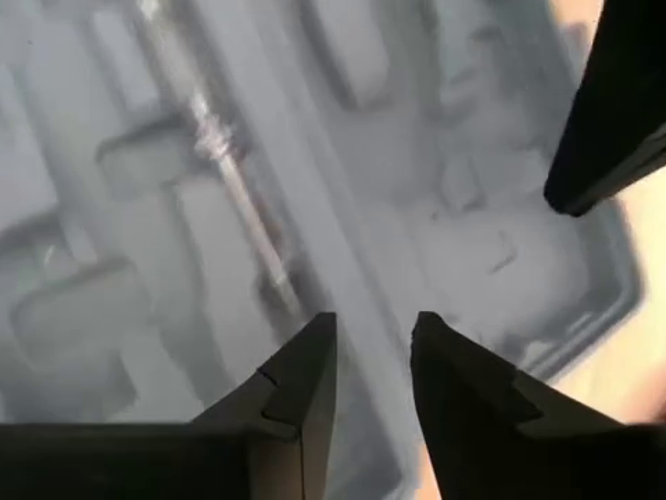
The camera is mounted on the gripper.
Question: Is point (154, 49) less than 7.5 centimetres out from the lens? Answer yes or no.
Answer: No

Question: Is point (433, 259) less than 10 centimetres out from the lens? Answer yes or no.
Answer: No

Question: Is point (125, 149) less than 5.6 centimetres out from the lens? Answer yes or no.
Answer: No

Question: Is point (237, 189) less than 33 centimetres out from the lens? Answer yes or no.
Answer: Yes

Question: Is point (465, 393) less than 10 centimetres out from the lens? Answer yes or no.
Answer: Yes

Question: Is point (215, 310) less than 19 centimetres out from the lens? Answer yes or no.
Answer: Yes

